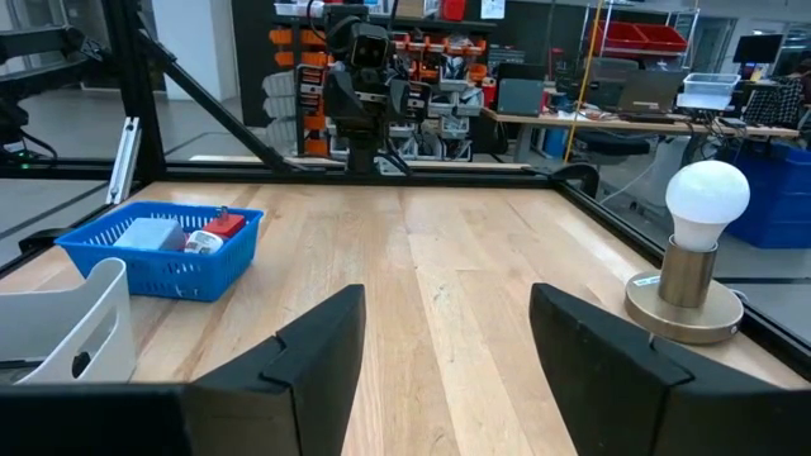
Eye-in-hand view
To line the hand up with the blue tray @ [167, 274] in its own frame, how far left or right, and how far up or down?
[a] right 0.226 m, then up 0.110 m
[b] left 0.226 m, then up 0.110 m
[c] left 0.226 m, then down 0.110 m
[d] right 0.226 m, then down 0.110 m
c
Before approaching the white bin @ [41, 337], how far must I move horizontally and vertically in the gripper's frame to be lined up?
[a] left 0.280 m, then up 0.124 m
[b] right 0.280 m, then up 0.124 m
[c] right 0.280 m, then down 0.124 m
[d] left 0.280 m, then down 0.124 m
d
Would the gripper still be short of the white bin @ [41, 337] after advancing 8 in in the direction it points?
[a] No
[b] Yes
a
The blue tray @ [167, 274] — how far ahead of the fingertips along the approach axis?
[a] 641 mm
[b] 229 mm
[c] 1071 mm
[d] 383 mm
b
